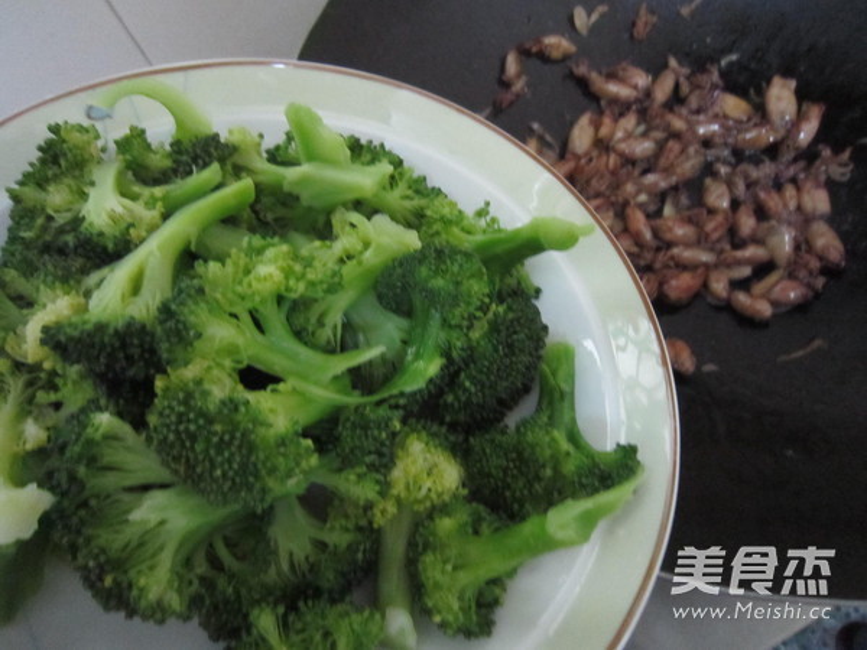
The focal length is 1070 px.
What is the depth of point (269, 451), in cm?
27.2
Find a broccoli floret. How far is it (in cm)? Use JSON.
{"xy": [494, 553], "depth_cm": 29.1}
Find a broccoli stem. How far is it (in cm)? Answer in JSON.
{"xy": [533, 536], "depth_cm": 28.8}
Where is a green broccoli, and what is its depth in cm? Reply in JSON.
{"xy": [256, 315], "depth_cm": 29.7}
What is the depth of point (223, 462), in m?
0.268
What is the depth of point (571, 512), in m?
0.287
